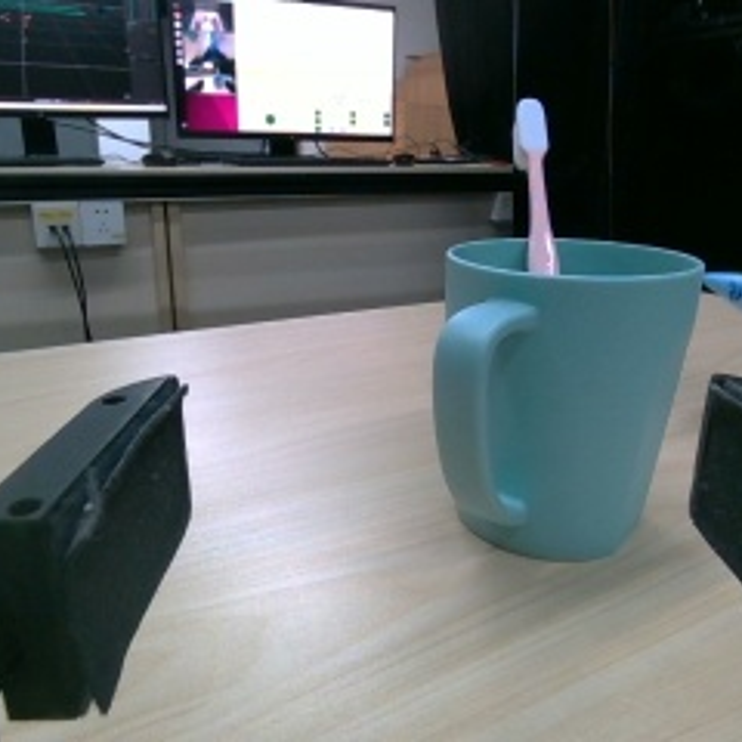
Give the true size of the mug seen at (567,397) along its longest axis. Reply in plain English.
Taking its longest dimension, the mug seen at (567,397) measures about 12.4 centimeters.

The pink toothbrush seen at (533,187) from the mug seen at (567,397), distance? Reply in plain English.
distance from the pink toothbrush seen at (533,187) to the mug seen at (567,397) is roughly 10.8 centimeters

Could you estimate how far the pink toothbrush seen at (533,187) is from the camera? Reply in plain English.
The scene depth at the pink toothbrush seen at (533,187) is 27.3 centimeters.

